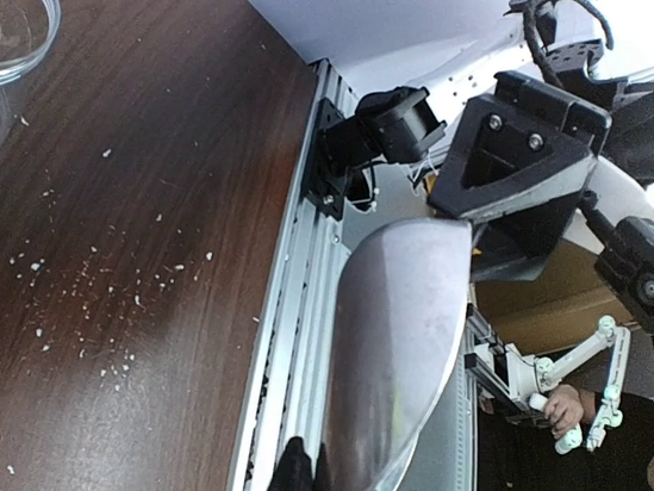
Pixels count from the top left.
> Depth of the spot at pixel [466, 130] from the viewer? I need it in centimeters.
15.9 centimeters
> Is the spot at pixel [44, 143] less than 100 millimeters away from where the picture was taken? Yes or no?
No
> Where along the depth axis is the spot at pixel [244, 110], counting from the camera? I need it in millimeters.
415 millimeters
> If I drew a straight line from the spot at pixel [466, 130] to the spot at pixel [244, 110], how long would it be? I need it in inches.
12.3 inches
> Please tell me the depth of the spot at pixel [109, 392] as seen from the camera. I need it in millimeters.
215 millimeters
